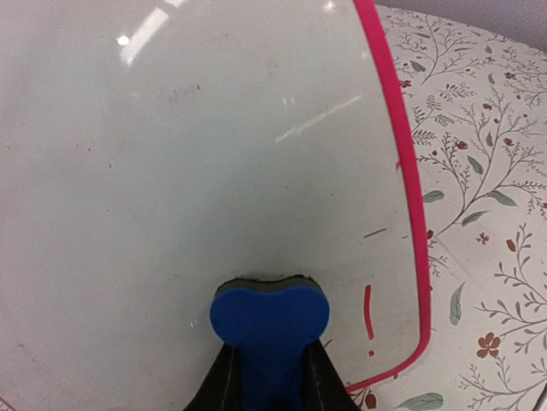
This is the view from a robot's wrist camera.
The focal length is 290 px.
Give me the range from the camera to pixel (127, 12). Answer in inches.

2.5 in

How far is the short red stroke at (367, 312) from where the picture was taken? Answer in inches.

4.4 in

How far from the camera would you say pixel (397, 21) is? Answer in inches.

16.3 in

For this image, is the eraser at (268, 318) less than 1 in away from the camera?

no

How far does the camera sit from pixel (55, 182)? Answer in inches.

3.1 in

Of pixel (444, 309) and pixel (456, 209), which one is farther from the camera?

pixel (456, 209)

